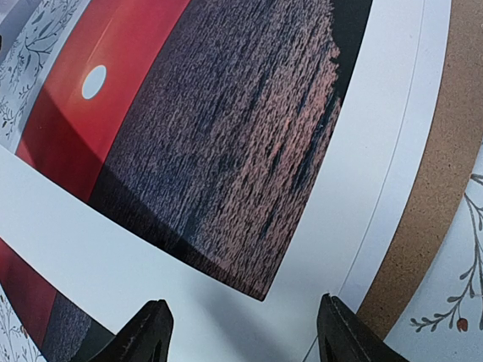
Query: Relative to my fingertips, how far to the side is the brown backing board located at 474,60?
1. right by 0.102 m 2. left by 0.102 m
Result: 1
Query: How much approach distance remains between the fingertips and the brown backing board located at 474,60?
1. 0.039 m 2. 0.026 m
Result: 1
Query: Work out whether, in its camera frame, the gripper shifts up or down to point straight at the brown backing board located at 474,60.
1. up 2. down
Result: 1
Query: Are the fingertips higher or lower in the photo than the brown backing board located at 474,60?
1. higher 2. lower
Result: 2
